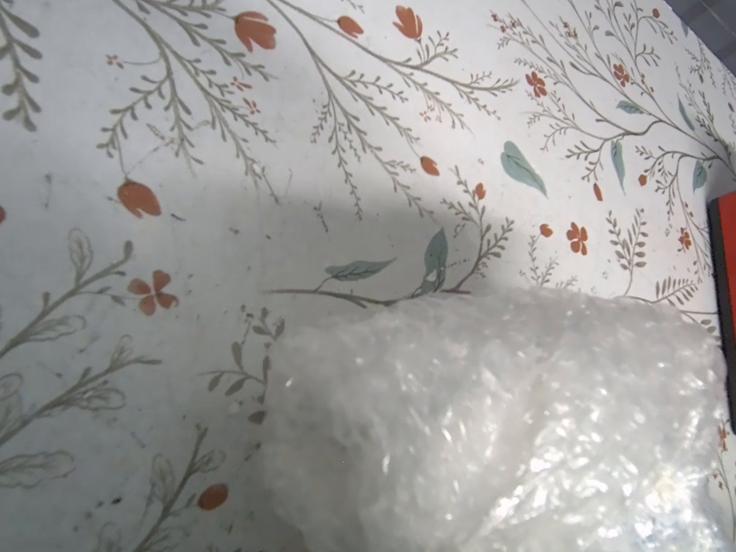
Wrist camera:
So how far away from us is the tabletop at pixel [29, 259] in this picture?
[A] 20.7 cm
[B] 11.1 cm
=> [B] 11.1 cm
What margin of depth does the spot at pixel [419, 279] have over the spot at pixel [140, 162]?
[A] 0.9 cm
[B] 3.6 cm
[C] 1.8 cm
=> [B] 3.6 cm
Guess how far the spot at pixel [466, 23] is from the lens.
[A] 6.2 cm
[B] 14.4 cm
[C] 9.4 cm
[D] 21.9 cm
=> [D] 21.9 cm
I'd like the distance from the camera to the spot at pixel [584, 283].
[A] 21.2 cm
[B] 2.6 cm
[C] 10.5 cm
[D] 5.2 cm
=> [A] 21.2 cm
